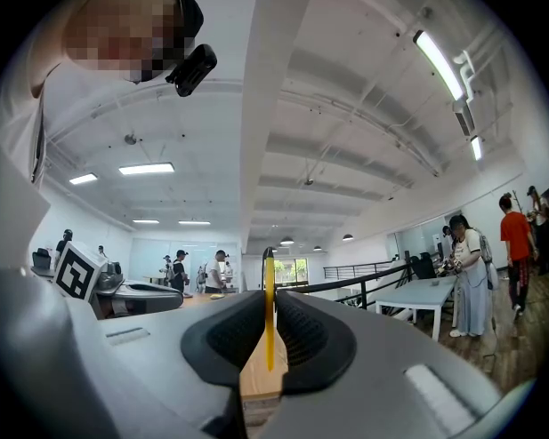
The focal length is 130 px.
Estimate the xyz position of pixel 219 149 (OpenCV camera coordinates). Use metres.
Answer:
(-1.205, -1.543, 2.636)

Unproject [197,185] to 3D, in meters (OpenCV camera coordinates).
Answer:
(-2.335, -1.059, 3.706)

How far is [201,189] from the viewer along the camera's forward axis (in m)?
3.936

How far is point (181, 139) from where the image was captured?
7.183 ft

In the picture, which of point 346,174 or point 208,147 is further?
point 346,174

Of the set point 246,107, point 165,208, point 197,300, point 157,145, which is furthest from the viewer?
point 165,208

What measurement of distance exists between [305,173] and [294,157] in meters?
0.760

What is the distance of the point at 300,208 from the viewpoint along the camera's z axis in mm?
5569

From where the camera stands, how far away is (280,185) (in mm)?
3982

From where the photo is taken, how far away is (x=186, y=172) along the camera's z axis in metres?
3.133

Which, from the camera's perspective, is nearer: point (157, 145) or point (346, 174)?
point (157, 145)

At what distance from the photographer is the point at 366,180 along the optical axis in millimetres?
3982

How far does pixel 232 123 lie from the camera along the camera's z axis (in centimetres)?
210.4

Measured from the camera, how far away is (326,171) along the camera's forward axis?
3.648m

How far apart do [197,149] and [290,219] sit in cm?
470.2

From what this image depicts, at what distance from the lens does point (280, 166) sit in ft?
11.147

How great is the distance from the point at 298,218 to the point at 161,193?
223.45 inches

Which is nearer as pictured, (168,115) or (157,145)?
(168,115)

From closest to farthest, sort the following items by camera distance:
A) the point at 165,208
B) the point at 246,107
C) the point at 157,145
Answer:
the point at 246,107 → the point at 157,145 → the point at 165,208

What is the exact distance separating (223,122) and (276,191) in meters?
2.777

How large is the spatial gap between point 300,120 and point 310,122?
0.209 metres

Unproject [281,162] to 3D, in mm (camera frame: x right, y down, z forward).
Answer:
(182, -1451, 3240)

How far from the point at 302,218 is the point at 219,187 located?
12.941 ft
